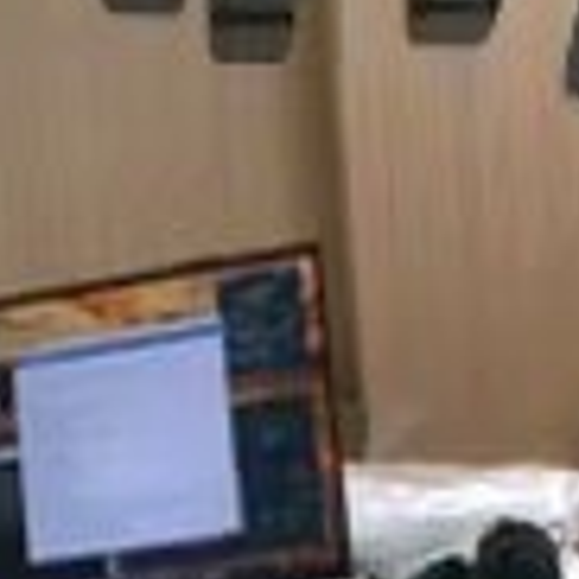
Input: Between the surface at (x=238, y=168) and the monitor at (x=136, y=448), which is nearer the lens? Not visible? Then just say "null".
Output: the monitor at (x=136, y=448)
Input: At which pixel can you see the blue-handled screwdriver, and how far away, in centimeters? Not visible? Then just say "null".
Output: null
